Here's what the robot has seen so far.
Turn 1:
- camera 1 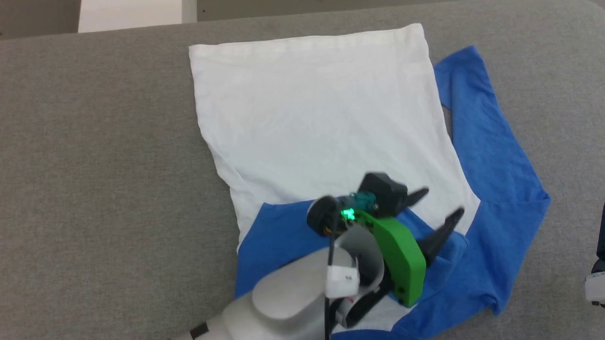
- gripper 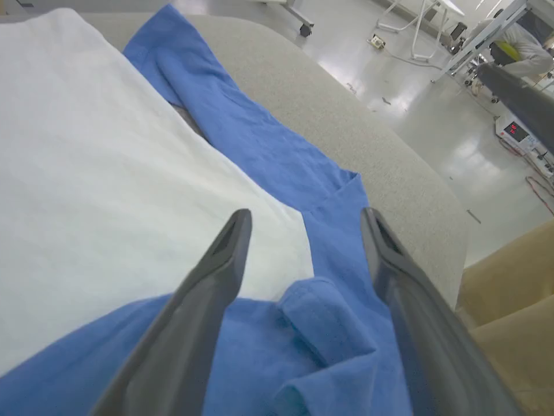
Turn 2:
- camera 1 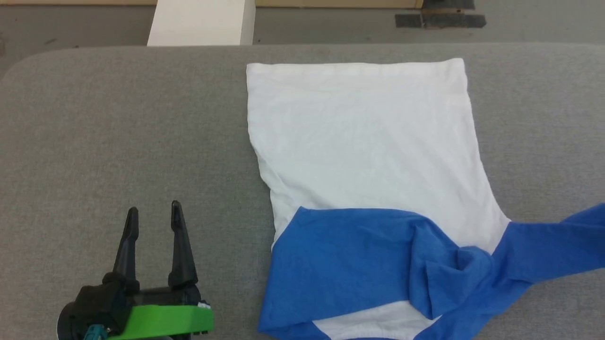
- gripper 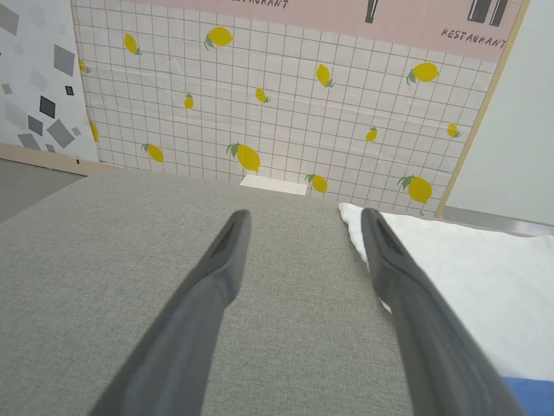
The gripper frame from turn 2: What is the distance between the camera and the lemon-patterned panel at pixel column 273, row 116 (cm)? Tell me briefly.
About 87.5 cm.
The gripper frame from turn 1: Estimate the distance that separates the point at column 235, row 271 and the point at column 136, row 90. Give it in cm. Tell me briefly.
18.7 cm or so.
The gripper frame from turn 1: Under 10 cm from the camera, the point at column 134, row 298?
No.
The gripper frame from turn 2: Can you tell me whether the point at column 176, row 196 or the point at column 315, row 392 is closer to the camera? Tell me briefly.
The point at column 315, row 392.
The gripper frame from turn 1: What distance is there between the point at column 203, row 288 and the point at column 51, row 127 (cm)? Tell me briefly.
15.9 cm or so.
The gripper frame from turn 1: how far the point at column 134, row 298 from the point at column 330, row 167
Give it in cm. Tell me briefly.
Somewhere around 18.7 cm.
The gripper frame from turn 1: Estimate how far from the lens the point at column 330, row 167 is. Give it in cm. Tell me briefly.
Maybe 26.0 cm.
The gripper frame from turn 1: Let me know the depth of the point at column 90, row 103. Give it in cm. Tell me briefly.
Roughly 18.9 cm.
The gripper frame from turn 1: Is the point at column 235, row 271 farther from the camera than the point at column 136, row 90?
No.
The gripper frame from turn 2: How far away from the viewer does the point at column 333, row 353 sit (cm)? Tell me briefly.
About 22.9 cm from the camera.
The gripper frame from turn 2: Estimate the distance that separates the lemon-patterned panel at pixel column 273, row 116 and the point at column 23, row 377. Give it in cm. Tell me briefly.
About 80.3 cm, straight-line.
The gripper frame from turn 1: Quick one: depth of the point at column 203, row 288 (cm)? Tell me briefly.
Close to 7.8 cm.
